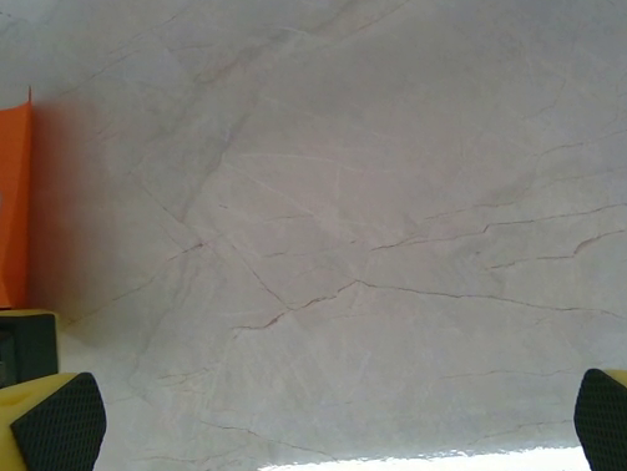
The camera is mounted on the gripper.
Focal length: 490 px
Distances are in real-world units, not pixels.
<question>How far is the spot at pixel (363, 30) from the spot at pixel (441, 162)?</question>
<answer>6.9 centimetres</answer>
<question>depth of the spot at pixel (542, 449)</question>
<answer>19.6 centimetres</answer>
<question>I'm trying to figure out if the spot at pixel (443, 74) or the spot at pixel (201, 128) is closer to the camera. Which?</question>
<answer>The spot at pixel (443, 74)</answer>
